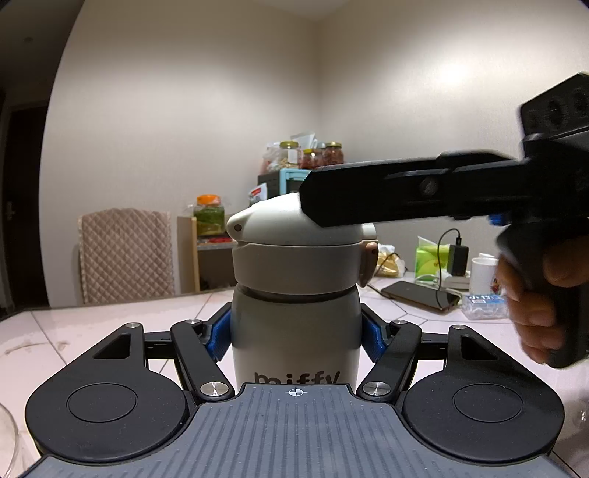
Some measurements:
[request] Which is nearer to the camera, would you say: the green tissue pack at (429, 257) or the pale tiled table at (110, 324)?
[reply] the pale tiled table
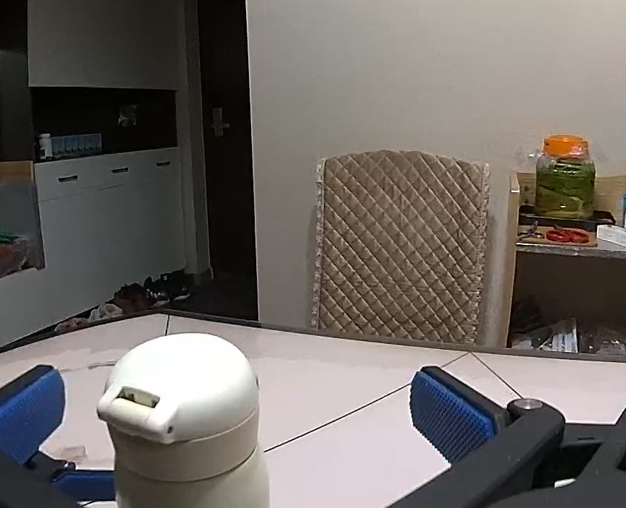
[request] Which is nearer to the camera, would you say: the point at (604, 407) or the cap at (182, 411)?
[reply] the cap at (182, 411)
